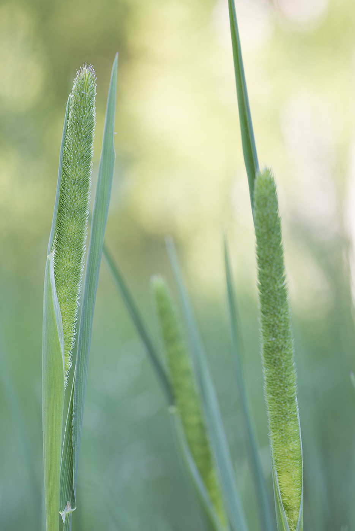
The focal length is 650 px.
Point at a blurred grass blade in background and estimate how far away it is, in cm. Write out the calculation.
Position in the image: (139, 324)
Edge pixels: (104, 243), (172, 402)
Span in the image = √((172 - 104)² + (402 - 243)²) = 173 px
Actual span ≈ 5.5 cm
Distance = focal length · actual span / span in the image = 650 · 5.5 / 173 = 20.7 cm
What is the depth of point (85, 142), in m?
0.147
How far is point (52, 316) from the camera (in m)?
0.150
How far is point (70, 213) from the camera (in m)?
0.149
